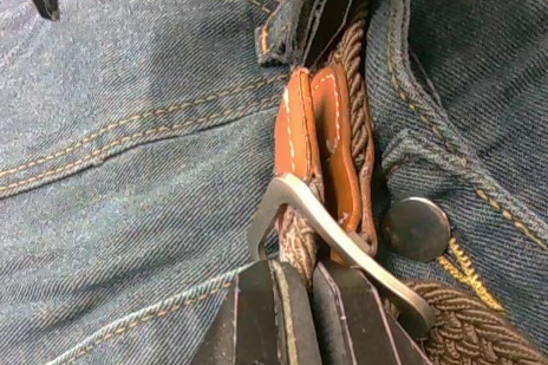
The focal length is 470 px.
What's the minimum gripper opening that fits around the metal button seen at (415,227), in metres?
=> 0.014 m
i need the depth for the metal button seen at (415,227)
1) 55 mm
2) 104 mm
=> 2
